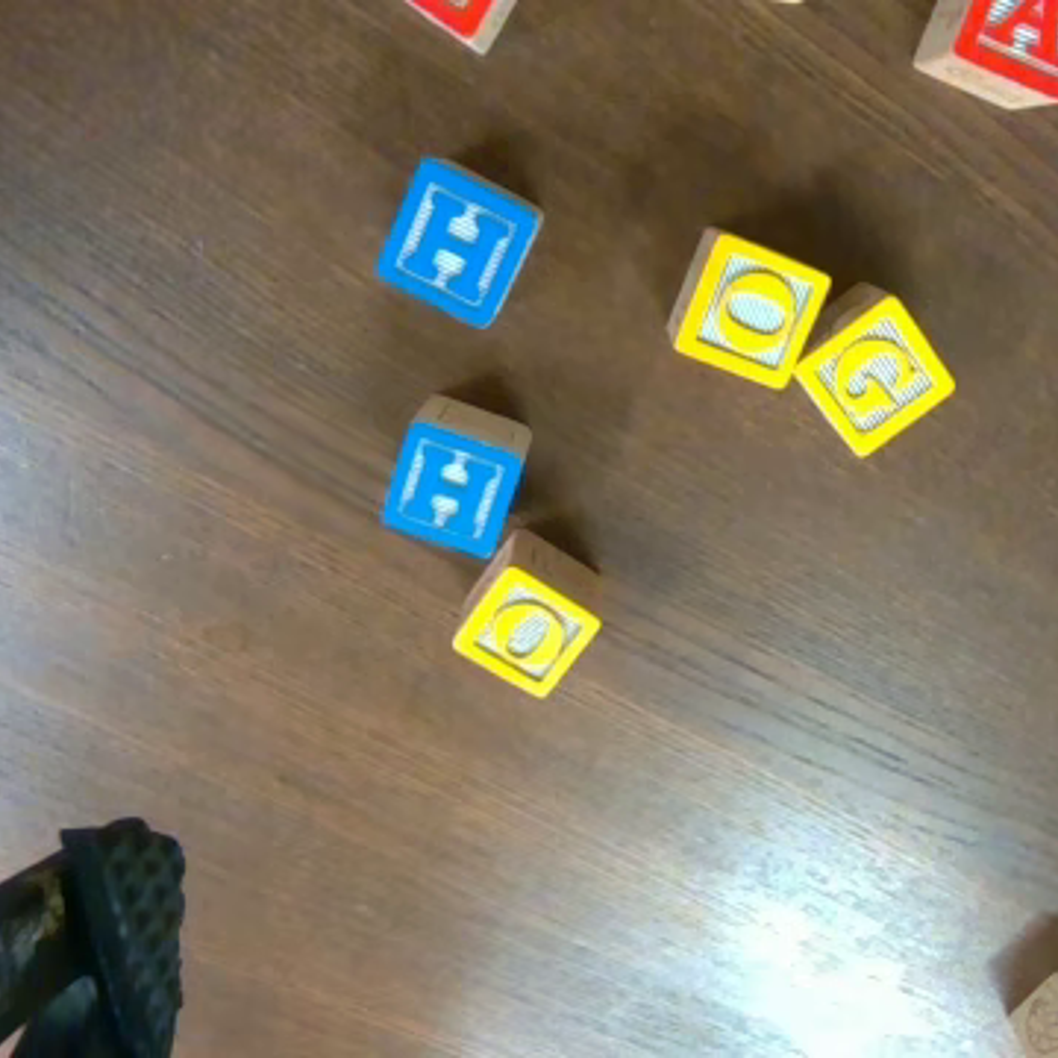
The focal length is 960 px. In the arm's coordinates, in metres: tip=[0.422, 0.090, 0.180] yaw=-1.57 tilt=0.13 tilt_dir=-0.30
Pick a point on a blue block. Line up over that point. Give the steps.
Blue block: at (456, 474)
Spot straight below the gripper: (624, 433)
Error right in the image ≈ -0.043 m
Error up in the image ≈ -0.004 m
Image right, in the arm's axes = (cos(yaw), sin(yaw)) = (cos(-1.57), sin(-1.57)) = (0.001, -1.000)
Image up, in the arm's axes = (-sin(yaw), cos(yaw)) = (1.000, 0.001)
Move = error right × image right + error up × image up = -0.043 × (0.001, -1.000) + (-0.004) × (1.000, 0.001) = (-0.004, 0.043) m
Target = tip + move = (0.422, 0.090) + (-0.004, 0.043) = (0.418, 0.133) m
Distance to move = √((-0.004)² + 0.043²) = 0.043 m
Lined up before moving (within 0.02 m)? 0.043 ≥ 0.02, so no
